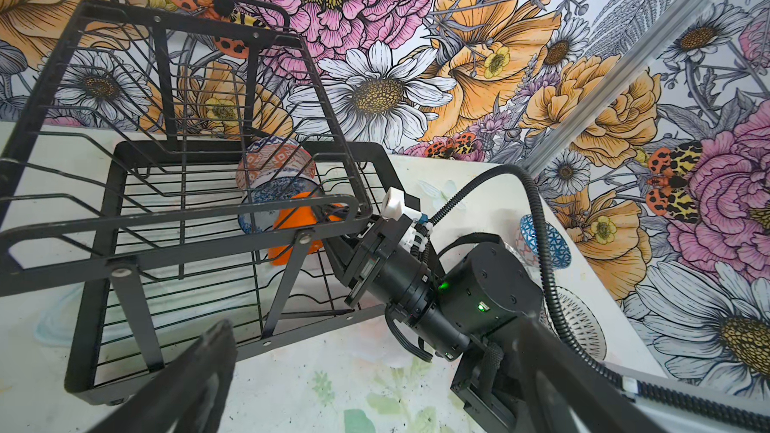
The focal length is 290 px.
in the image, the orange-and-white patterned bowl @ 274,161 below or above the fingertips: above
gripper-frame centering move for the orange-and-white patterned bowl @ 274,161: left by 14.6 centimeters, down by 7.7 centimeters
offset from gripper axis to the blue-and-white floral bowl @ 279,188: left by 13.2 centimeters, down by 9.9 centimeters
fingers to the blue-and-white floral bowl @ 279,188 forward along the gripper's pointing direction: 27.0 centimeters
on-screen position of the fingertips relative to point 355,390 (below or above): above
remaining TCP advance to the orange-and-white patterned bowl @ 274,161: 30.4 centimeters
